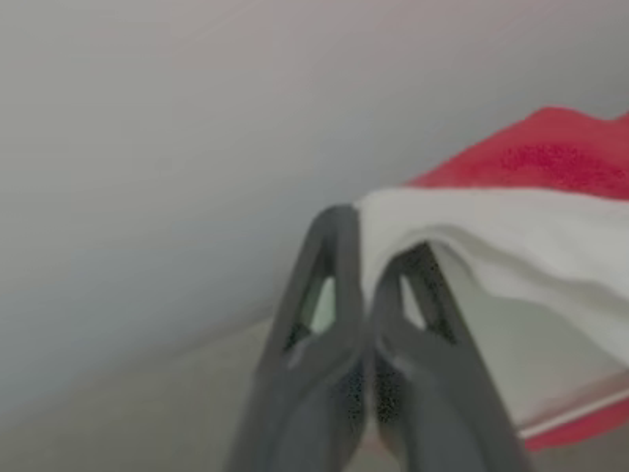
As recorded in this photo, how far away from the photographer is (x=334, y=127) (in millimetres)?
424

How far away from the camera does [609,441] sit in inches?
10.98

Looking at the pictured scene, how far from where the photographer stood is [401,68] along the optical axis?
401mm

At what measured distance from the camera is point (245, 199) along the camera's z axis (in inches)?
17.81

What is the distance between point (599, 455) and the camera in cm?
27.8

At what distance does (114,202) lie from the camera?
1.418ft

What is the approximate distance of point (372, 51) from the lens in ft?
1.28

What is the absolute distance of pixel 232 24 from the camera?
1.173 ft
